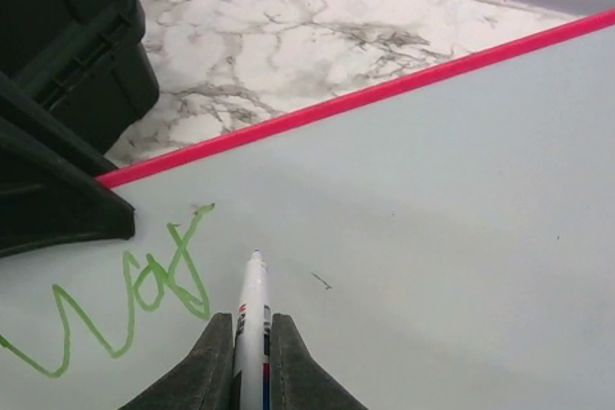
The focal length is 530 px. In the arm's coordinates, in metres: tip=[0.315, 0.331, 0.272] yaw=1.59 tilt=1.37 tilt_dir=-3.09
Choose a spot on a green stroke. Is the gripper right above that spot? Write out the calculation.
Green stroke: pixel (196, 302)
Spot straight below the gripper: (257, 328)
Error right in the picture ~ -0.035 m
Error up in the picture ~ 0.034 m
Picture right, in the arm's axes = (cos(yaw), sin(yaw)) = (cos(1.59), sin(1.59)) = (-0.019, 1.000)
Picture up, in the arm's axes = (-sin(yaw), cos(yaw)) = (-1.000, -0.019)
Move = error right * picture right + error up * picture up = -0.035 * (-0.019, 1.000) + 0.034 * (-1.000, -0.019) = (-0.033, -0.036) m
Target = tip + move = (0.315, 0.331) + (-0.033, -0.036) = (0.282, 0.295) m
Length of the move = sqrt((-0.033)**2 + (-0.036)**2) = 0.049 m
Lined up (within 0.02 m)? 0.049 >= 0.02, so no
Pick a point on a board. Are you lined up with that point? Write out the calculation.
Board: pixel (478, 239)
Spot straight below the gripper: (257, 328)
Error right in the picture ~ 0.081 m
Error up in the picture ~ 0.055 m
Picture right, in the arm's axes = (cos(yaw), sin(yaw)) = (cos(1.59), sin(1.59)) = (-0.019, 1.000)
Picture up, in the arm's axes = (-sin(yaw), cos(yaw)) = (-1.000, -0.019)
Move = error right * picture right + error up * picture up = 0.081 * (-0.019, 1.000) + 0.055 * (-1.000, -0.019) = (-0.057, 0.080) m
Target = tip + move = (0.315, 0.331) + (-0.057, 0.080) = (0.258, 0.411) m
Length of the move = sqrt((-0.057)**2 + 0.080**2) = 0.098 m
Lined up (within 0.02 m)? 0.098 >= 0.02, so no
